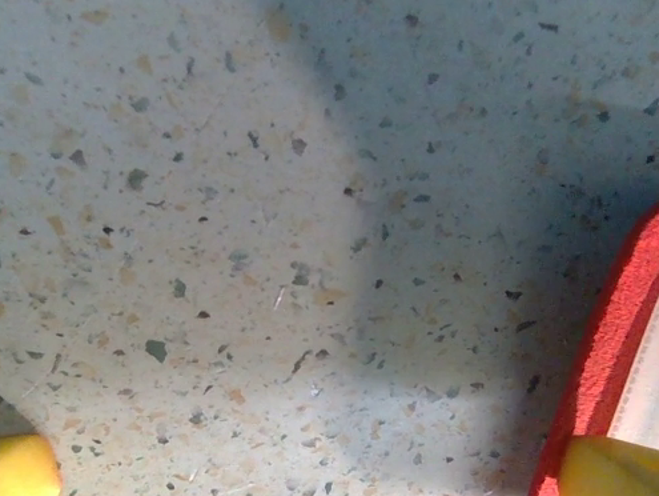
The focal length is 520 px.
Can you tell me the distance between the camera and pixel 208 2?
0.225 feet

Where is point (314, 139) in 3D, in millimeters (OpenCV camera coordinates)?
(-2, -16, 78)

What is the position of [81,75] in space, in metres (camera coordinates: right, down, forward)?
(-0.033, -0.023, 0.068)

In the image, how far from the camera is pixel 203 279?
0.269ft

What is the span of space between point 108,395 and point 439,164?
67 mm

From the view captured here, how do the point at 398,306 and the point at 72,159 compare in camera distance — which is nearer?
the point at 72,159

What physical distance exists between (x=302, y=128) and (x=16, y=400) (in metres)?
0.07

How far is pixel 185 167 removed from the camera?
0.247 ft

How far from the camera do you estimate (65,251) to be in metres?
0.08

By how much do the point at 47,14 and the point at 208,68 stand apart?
2.1 cm

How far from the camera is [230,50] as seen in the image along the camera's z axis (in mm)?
71

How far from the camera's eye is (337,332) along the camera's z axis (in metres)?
0.09

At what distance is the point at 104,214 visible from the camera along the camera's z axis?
7.5 centimetres

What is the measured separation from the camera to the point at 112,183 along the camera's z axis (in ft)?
0.24

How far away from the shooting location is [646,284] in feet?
0.31

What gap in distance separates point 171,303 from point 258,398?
0.080ft

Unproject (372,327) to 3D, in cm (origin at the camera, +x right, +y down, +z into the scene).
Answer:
(0.7, 1.4, 9.2)

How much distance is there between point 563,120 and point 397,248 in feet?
0.11

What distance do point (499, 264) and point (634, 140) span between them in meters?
0.03

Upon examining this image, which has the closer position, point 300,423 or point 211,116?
point 211,116
